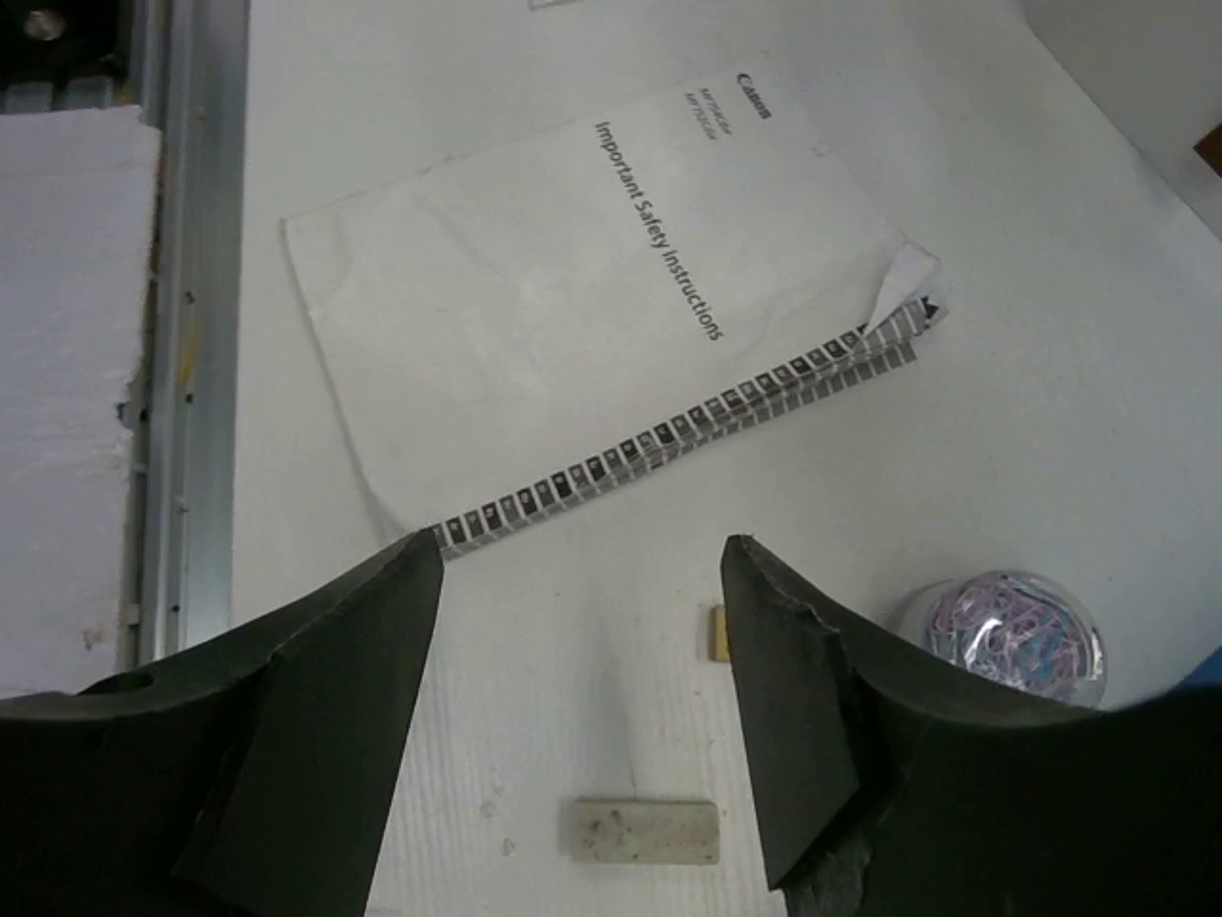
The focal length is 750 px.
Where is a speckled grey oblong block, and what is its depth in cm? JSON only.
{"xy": [648, 831], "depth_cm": 27.3}
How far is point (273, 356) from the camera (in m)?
0.335
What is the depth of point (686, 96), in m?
0.376
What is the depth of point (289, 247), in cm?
34.8
